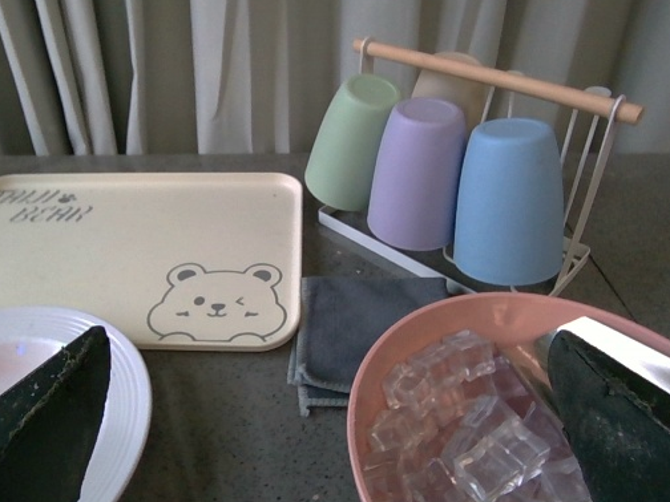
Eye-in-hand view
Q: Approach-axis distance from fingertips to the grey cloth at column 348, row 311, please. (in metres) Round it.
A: Approx. 0.26 metres
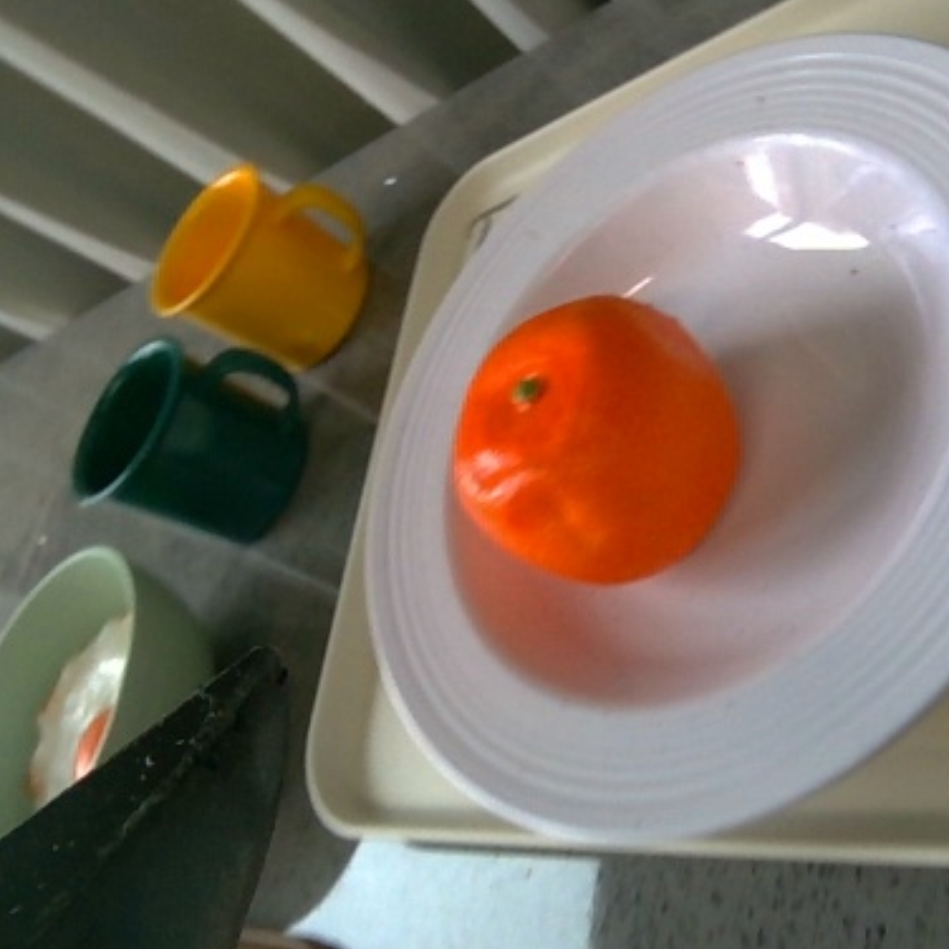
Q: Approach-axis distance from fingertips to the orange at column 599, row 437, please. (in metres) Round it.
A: Approx. 0.13 metres
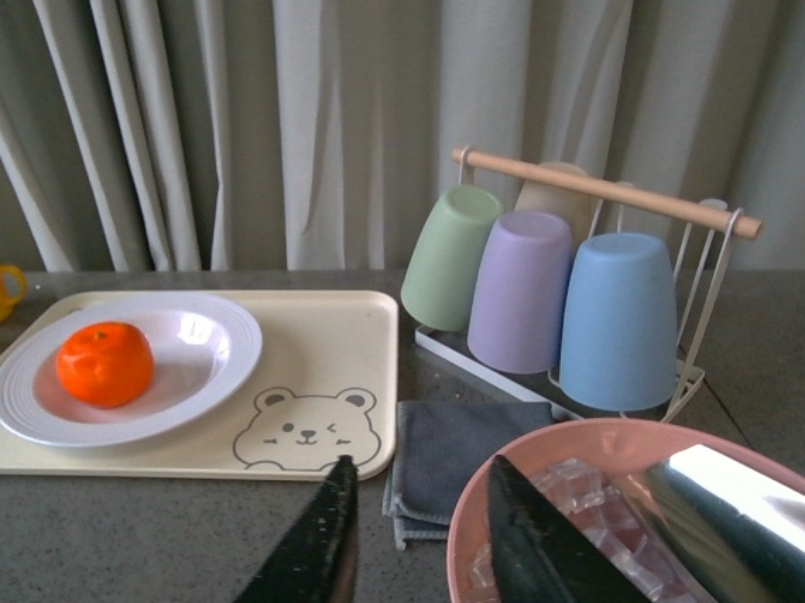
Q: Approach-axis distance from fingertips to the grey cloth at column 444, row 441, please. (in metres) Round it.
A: Approx. 0.25 metres
